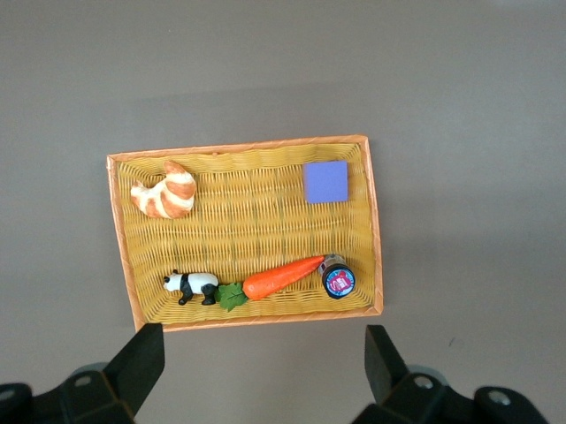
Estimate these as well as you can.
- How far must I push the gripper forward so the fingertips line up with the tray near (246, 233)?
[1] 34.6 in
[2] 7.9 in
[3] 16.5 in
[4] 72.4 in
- [3]
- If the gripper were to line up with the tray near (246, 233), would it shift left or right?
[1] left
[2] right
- [1]
